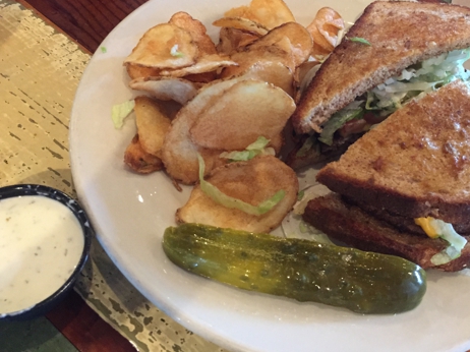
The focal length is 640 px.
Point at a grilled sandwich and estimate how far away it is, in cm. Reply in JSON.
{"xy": [431, 179], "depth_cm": 30.8}
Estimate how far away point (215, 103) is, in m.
0.291
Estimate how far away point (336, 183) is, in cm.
30.8
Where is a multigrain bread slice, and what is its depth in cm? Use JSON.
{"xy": [390, 52], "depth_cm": 35.0}
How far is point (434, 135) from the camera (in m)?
0.323
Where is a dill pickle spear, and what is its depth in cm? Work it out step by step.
Location: (298, 269)
Edge pixels: (162, 242), (424, 291)
Span in the image = √((424 − 162)² + (291 − 242)²) = 267 px
Actual span ≈ 11.3 cm
Depth = focal length × actual span ÷ span in the image = 640 × 11.3 ÷ 267 = 27.1 cm
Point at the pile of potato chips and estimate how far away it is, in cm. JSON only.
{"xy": [225, 102], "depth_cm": 29.1}
